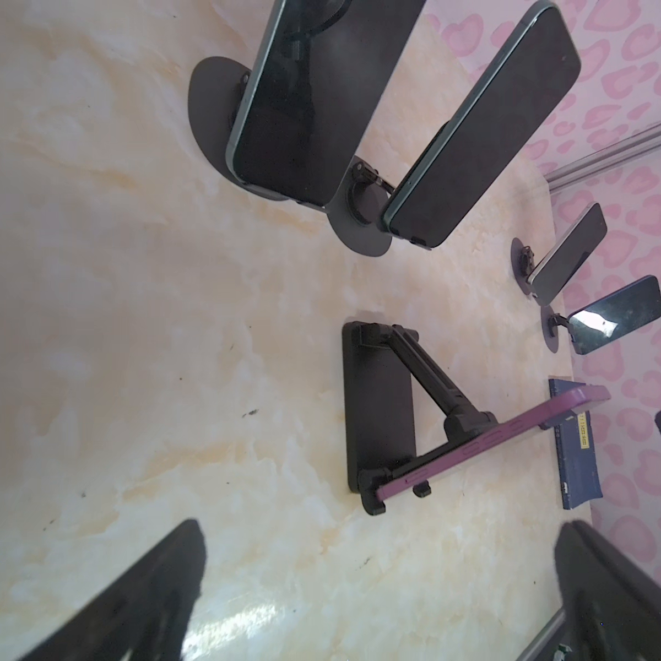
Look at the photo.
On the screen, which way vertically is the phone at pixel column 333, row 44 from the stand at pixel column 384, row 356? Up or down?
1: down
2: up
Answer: 2
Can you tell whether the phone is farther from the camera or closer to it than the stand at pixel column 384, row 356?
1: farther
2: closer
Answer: 2
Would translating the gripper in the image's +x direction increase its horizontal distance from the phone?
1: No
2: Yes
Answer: 2
